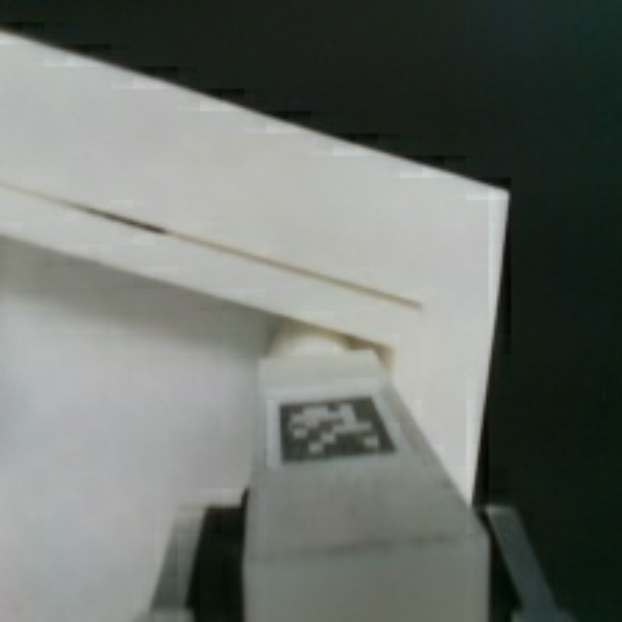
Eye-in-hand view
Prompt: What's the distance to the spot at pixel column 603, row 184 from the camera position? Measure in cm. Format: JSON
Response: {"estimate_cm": 14.9}

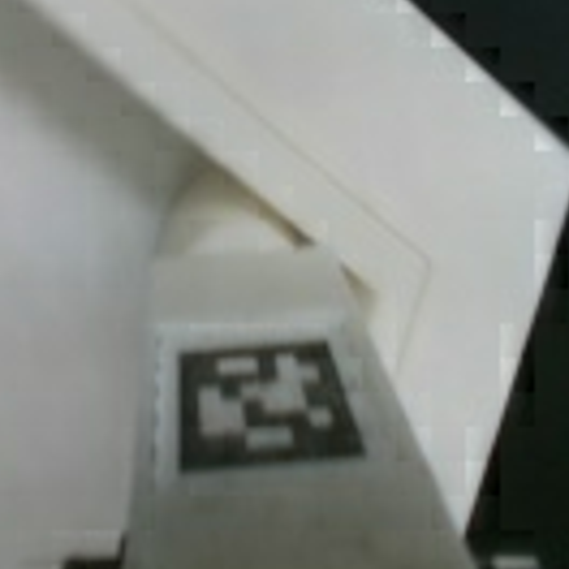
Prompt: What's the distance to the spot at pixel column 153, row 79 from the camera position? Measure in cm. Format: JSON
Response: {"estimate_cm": 11.0}

